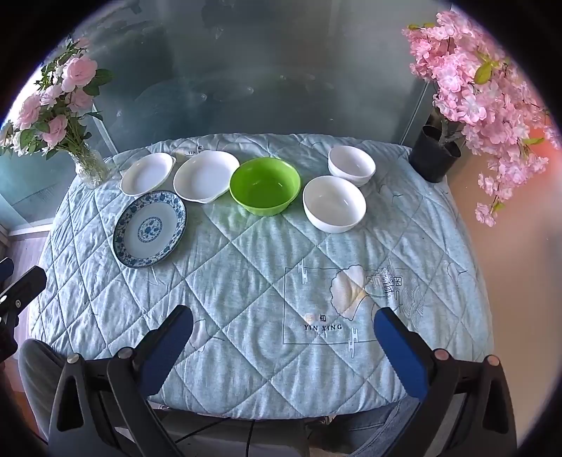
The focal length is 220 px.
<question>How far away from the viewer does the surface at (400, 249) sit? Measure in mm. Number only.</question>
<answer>365</answer>
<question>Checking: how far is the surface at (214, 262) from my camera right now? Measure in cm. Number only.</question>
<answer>34.6</answer>
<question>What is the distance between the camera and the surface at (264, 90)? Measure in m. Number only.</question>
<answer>0.496</answer>
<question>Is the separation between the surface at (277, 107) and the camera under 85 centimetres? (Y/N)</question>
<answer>Y</answer>
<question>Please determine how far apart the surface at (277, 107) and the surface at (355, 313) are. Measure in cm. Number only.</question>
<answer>57.3</answer>
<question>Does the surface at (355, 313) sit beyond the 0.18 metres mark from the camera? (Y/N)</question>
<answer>Y</answer>
